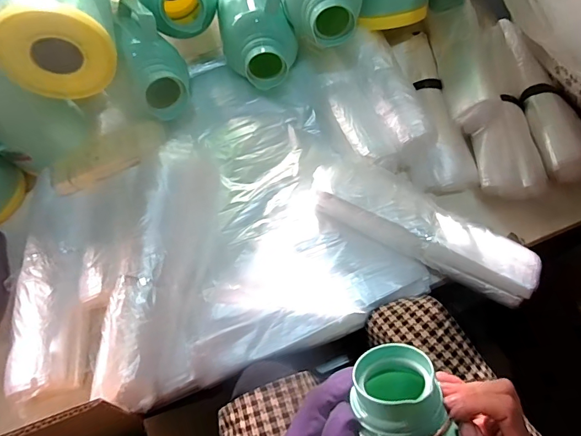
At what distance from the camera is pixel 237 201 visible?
24.22 inches

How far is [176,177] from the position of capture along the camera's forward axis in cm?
60.2

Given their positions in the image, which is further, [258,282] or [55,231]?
[55,231]

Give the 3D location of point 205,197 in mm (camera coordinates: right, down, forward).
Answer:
(-120, -31, 618)

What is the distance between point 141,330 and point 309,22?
488 mm

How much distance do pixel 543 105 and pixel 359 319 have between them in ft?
1.45

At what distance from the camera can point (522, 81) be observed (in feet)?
2.04

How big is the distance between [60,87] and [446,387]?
0.58 metres

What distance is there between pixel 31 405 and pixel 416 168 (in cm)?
60.6

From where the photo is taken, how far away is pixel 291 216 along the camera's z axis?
59.4 cm

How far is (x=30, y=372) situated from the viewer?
555mm

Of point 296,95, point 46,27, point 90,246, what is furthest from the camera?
point 296,95

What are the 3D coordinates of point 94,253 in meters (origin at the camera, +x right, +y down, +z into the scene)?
(-0.264, 0.047, 0.606)

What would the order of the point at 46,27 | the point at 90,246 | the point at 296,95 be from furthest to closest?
the point at 296,95 → the point at 90,246 → the point at 46,27

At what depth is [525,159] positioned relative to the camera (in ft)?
1.89

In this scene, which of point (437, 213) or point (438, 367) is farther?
point (437, 213)

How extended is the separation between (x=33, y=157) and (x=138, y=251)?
278 millimetres

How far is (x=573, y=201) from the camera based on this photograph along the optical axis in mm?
563

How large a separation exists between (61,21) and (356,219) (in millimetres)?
445

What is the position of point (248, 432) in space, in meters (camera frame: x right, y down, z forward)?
(-0.043, 0.238, 0.481)

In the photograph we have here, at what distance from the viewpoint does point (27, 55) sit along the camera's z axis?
21.16 inches

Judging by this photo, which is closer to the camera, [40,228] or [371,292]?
[371,292]

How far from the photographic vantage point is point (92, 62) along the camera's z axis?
22.23 inches
